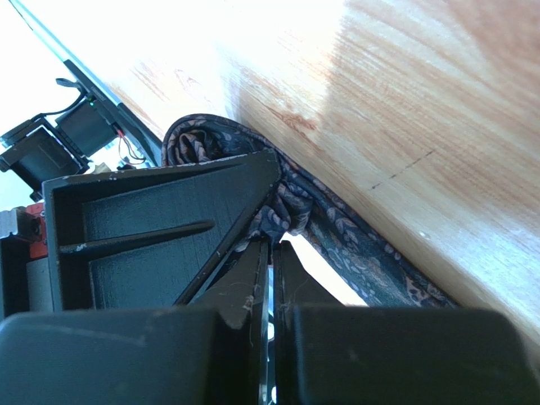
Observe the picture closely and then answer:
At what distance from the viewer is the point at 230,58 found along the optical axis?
12.1 centimetres

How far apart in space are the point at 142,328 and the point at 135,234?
99 mm

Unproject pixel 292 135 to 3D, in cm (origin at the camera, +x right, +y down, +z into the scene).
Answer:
(0.8, -2.3, 12.5)

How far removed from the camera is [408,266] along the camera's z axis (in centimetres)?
11.8

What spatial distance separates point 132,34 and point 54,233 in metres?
0.12

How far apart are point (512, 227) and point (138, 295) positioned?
0.11 m

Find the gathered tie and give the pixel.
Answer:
(358, 253)

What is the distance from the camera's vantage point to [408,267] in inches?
4.65

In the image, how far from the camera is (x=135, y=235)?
0.13m

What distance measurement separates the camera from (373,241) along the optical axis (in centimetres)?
12.3

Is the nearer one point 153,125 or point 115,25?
point 115,25

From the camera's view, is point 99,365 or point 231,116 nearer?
point 99,365

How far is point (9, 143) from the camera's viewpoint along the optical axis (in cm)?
42.7

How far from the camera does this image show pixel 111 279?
0.12 metres

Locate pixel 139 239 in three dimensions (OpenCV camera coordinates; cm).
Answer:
(-4.5, 1.3, 12.6)

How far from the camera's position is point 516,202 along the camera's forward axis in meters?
0.07

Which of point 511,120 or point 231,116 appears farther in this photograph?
point 231,116
